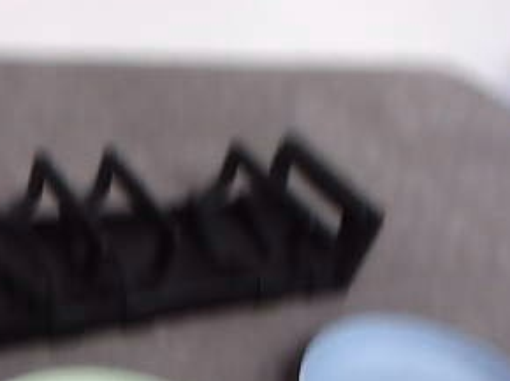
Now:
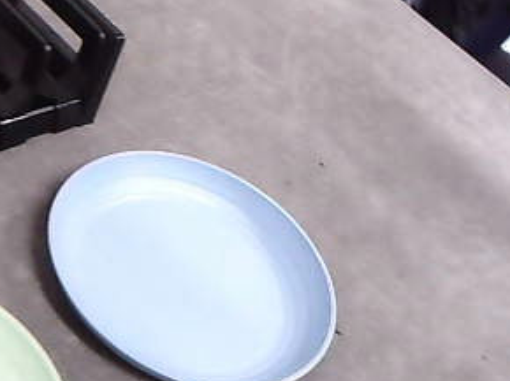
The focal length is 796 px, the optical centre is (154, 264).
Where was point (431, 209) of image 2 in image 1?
out of view
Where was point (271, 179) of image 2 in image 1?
out of view
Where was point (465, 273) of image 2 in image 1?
out of view
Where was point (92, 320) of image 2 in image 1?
out of view
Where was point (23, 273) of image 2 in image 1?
out of view
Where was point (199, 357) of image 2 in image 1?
out of view
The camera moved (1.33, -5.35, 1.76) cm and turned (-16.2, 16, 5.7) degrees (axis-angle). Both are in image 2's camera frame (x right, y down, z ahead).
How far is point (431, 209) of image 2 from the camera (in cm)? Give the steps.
Match in image 1: out of view, so can't triangulate
Estimated depth: about 69.7 cm
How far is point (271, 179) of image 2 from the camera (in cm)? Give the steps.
Match in image 1: out of view, so can't triangulate
Estimated depth: about 64.3 cm
